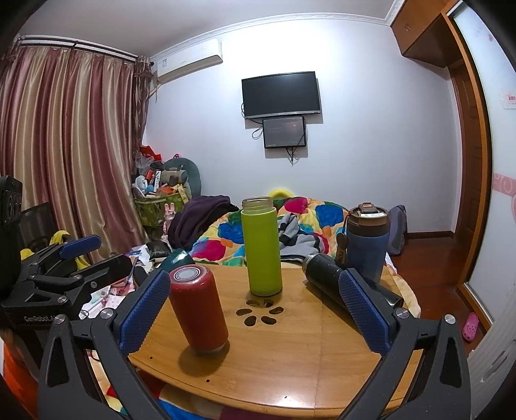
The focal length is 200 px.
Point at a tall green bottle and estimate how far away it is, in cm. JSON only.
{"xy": [258, 212], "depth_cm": 32.6}
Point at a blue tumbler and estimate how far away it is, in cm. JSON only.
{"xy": [368, 225], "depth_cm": 28.0}
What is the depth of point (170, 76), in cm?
187.8
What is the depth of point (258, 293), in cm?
35.9
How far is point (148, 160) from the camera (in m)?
2.074
